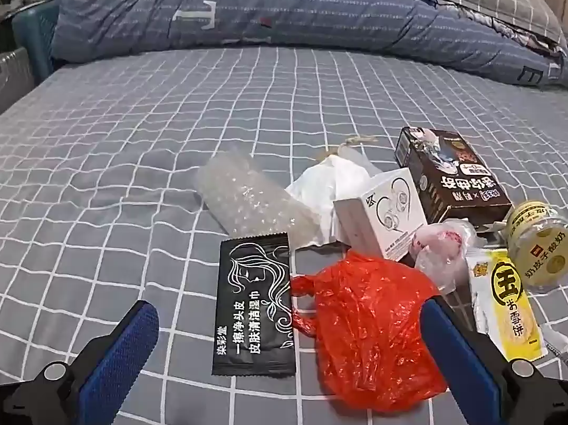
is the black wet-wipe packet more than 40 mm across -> yes
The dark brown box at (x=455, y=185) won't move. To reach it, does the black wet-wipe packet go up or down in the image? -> up
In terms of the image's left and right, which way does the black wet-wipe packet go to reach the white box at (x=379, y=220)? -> right
